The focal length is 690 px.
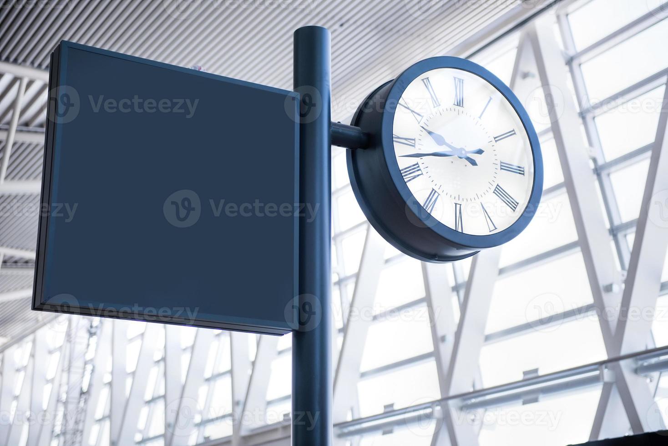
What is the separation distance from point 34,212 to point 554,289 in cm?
1147

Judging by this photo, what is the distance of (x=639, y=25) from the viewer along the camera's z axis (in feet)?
26.6

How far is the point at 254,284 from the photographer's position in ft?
5.43

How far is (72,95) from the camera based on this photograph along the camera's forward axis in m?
1.58

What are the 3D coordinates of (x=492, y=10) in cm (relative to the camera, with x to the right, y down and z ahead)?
(204, -274, 891)

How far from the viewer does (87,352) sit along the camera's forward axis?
1956 centimetres

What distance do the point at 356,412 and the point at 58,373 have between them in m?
14.7

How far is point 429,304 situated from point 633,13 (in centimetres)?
447

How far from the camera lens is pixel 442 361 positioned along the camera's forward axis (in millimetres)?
9125

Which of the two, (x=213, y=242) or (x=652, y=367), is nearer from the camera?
(x=213, y=242)

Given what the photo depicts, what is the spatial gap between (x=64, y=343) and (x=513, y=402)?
54.0 feet

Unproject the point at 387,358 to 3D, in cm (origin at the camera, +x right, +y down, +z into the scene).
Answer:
(82, 205, 1049)

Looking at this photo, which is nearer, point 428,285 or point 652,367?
point 652,367

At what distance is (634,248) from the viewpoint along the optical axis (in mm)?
7215

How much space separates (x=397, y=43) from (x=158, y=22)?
327 centimetres

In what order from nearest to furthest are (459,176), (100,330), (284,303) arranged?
(284,303) < (459,176) < (100,330)

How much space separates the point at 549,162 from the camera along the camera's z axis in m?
8.88

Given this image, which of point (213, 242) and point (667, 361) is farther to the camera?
point (667, 361)

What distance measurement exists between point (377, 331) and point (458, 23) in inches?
186

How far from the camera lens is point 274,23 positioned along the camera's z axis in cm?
925

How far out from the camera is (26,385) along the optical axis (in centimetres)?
2347

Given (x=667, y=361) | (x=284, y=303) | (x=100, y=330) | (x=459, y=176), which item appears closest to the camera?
(x=284, y=303)

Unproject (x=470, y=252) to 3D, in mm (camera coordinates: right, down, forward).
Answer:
(393, 86, 1991)
